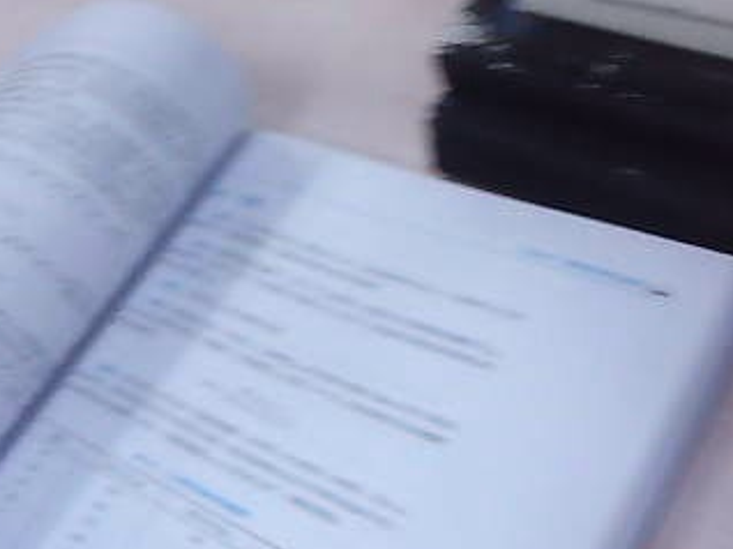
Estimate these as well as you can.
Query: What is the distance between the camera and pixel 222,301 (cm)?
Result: 35.9 cm
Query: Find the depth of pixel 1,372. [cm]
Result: 32.4 cm
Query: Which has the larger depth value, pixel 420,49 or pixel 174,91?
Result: Pixel 420,49
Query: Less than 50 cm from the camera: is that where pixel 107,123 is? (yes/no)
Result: Yes
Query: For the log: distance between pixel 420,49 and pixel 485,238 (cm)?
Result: 11.6 cm
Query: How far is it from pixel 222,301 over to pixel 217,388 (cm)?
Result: 3.6 cm
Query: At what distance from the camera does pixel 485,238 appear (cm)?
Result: 35.2 cm
